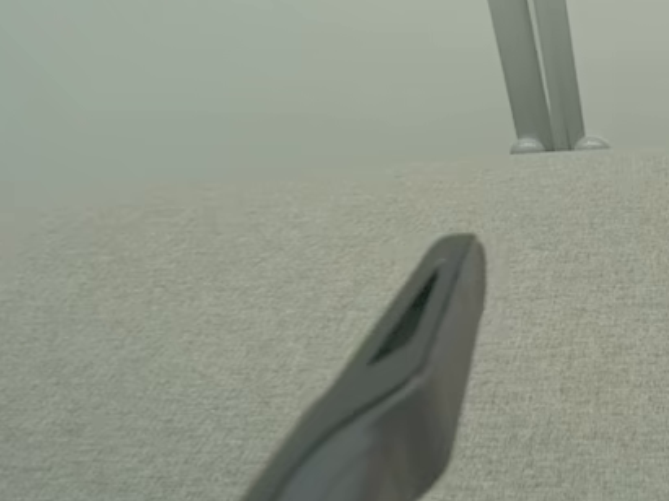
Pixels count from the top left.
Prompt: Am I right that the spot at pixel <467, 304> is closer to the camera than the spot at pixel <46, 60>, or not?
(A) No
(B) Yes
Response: (B)

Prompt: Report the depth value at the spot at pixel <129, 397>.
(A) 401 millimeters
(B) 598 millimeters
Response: (A)

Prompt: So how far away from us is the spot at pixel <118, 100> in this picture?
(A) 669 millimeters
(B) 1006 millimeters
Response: (B)

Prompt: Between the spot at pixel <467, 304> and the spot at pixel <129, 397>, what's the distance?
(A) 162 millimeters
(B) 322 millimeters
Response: (B)

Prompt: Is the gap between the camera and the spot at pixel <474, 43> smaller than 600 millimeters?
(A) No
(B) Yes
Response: (A)

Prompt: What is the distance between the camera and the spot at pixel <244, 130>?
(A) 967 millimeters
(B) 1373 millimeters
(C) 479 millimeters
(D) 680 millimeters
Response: (A)

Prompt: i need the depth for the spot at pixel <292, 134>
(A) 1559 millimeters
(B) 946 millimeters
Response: (B)

